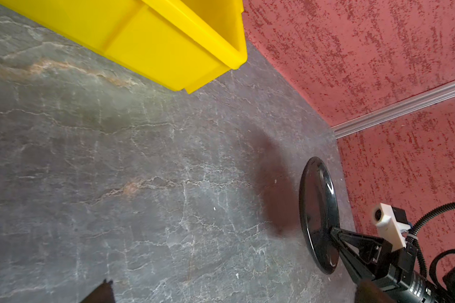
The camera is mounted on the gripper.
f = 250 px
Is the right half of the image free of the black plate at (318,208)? No
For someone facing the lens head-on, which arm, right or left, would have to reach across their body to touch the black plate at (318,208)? Right
